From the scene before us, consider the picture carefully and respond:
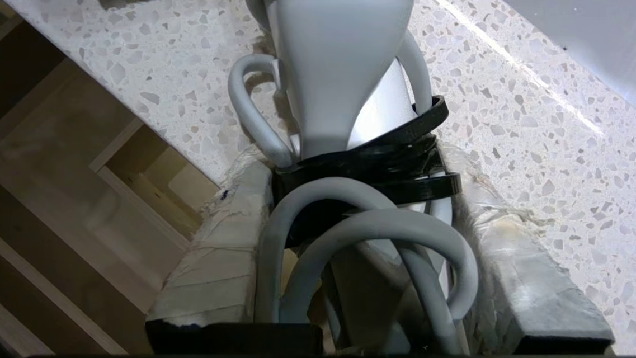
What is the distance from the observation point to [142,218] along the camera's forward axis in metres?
0.673

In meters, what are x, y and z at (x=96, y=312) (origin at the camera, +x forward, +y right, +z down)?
(0.576, -0.349, 0.211)

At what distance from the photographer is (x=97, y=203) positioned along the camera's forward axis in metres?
0.674

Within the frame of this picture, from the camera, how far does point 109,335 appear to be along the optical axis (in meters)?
0.560

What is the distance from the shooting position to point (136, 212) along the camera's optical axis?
0.675 m

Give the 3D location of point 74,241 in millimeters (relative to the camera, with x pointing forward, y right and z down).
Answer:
(660, -440, 113)

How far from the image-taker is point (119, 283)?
651mm

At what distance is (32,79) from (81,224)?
0.916 feet

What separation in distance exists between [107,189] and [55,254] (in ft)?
0.446

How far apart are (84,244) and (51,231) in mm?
56

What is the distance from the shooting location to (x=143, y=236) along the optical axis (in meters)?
0.669

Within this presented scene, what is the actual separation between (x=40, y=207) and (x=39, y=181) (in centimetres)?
5.0

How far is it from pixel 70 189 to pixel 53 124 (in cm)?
12.8

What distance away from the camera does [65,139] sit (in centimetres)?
68.2

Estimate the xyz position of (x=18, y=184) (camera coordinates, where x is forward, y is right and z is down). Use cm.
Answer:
(67.6, -55.5, 1.0)

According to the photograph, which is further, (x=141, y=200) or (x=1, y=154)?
(x=1, y=154)

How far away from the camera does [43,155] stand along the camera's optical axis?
0.680m

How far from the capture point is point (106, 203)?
0.674m
